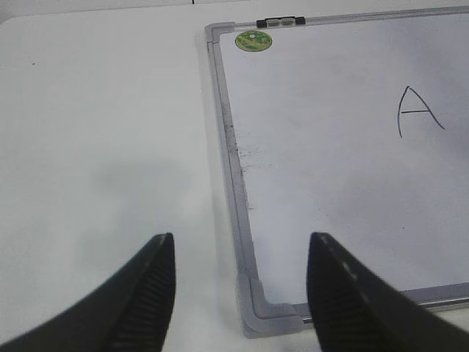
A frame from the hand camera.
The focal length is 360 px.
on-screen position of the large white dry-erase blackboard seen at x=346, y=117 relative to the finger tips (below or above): above
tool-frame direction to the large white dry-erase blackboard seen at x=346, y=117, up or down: down
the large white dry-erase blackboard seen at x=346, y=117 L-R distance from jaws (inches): right 5.0
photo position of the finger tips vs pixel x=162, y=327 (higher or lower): higher
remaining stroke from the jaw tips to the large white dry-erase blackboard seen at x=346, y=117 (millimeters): 319
